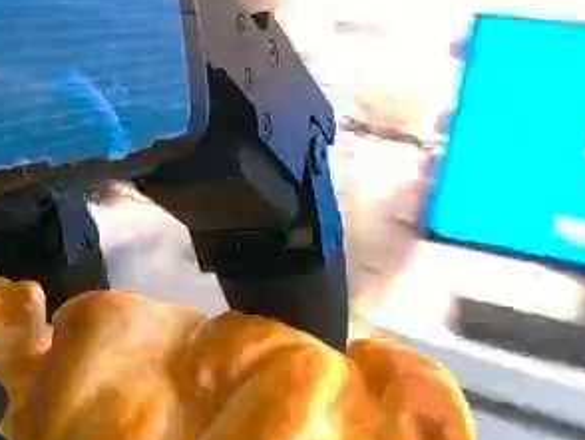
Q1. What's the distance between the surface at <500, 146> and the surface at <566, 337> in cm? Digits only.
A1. 30

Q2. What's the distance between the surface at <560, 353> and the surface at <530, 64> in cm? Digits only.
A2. 42

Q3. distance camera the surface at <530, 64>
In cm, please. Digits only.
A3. 120

